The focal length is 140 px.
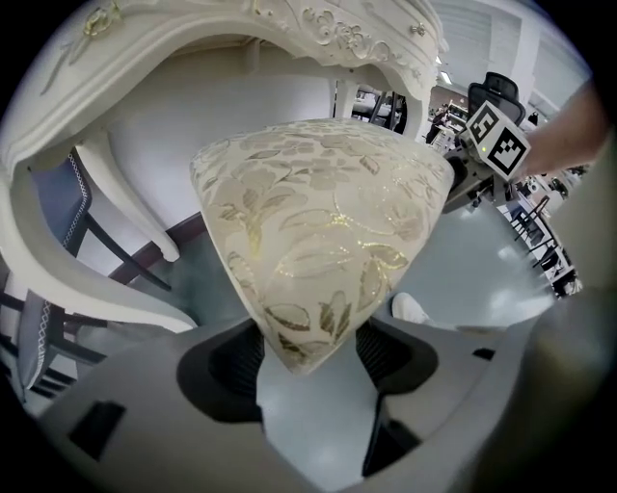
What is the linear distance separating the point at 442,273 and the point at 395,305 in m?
0.329

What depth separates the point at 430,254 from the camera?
53.7 cm

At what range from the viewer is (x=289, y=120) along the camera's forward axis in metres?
0.464

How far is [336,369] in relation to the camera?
0.314m

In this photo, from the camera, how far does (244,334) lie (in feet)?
0.201

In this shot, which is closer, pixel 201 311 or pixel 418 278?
pixel 201 311

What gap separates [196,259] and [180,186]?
0.267 meters

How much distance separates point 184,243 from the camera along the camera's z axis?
0.490 meters

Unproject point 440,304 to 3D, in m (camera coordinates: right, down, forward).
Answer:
(0.493, 0.222, 0.414)

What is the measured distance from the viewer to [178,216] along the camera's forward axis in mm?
436

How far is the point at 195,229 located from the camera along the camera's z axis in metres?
0.508

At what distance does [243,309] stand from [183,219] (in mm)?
421

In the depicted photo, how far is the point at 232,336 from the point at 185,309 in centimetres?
49.6

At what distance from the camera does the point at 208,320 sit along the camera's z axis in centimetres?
35.2

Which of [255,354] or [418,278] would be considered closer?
[255,354]

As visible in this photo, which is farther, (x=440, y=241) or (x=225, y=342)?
(x=440, y=241)

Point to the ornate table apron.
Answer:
(318, 24)

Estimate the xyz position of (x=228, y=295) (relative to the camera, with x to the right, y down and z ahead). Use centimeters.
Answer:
(-24.6, 15.1, 40.2)
